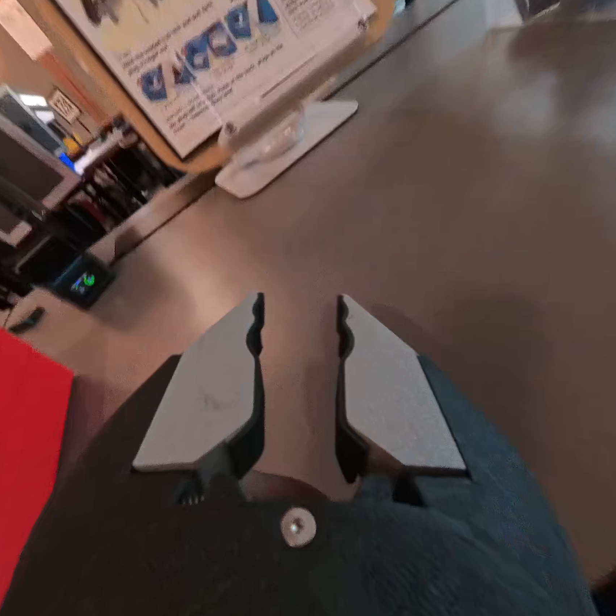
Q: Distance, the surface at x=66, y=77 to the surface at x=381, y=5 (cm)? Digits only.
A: 492.5
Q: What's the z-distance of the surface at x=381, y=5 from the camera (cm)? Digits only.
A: 36.6
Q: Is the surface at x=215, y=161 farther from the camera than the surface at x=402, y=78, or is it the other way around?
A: surface at x=402, y=78
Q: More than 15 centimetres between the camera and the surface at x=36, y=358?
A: Yes
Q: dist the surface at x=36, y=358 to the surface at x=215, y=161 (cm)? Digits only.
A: 28.4
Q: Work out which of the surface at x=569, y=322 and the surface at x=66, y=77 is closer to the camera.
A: surface at x=569, y=322
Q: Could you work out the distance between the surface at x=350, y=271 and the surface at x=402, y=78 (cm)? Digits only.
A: 37.4
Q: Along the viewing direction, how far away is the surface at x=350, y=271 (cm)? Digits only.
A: 25.0
